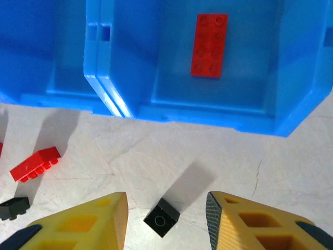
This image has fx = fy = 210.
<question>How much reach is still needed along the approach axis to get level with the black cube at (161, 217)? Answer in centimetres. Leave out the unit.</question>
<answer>10.6</answer>
